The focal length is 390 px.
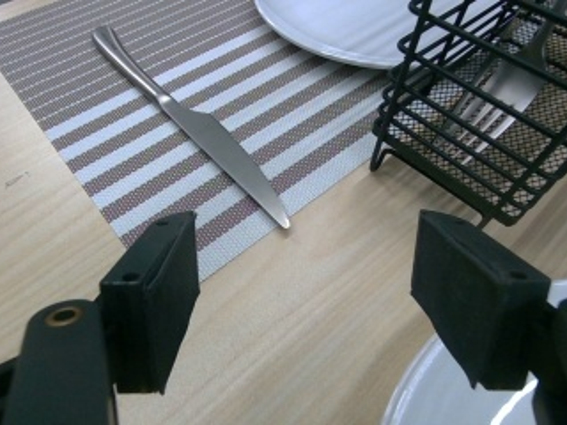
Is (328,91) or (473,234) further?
(328,91)

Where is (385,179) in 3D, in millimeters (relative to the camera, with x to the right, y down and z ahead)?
(58, -19, 218)

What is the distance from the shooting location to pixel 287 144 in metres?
0.232

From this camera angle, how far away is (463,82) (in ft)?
0.492

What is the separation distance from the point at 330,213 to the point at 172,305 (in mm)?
133

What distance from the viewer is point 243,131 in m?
0.238

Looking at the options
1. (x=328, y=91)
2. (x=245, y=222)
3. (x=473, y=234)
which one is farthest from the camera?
(x=328, y=91)

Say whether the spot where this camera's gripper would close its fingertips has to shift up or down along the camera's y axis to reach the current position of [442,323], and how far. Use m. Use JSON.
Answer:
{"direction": "down", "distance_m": 0.018}

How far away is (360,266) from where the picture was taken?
0.188 meters

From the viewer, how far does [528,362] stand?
7.1 cm

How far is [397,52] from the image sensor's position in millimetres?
273

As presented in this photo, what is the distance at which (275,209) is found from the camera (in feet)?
0.658

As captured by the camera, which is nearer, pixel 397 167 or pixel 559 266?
pixel 559 266

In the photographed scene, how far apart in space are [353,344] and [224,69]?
204mm

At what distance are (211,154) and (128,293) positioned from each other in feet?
0.528

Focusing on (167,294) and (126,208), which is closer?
(167,294)

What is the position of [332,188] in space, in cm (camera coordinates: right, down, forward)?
(2.7, -1.3, 21.4)

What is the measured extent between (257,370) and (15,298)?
0.397ft

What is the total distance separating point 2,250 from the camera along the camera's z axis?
19.3 cm

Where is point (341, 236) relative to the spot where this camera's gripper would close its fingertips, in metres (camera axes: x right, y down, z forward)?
(0.022, 0.005, 0.084)

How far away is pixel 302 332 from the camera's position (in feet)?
0.559

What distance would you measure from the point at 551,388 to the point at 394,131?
0.155m

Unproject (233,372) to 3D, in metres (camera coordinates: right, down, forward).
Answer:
(-0.021, 0.068, 0.161)

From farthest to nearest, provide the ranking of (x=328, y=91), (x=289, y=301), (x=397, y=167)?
1. (x=328, y=91)
2. (x=397, y=167)
3. (x=289, y=301)

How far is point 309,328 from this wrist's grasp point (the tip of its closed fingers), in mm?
73

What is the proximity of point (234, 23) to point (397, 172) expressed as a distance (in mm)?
185

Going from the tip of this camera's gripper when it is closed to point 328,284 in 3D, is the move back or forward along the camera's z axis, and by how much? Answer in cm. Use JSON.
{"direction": "forward", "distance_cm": 6.9}
